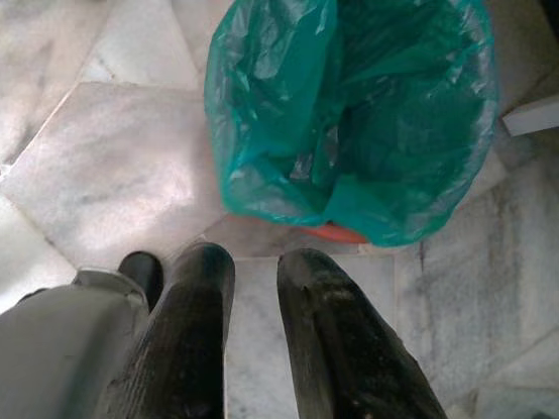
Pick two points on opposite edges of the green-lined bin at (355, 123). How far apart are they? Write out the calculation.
Real size ≈ 25.5 cm
Edge pixels: (209, 123), (493, 123)
Size in the image = 493 − 209 = 284 px
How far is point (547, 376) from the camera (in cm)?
71.6
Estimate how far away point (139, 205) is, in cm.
61.2
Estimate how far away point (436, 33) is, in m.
0.380
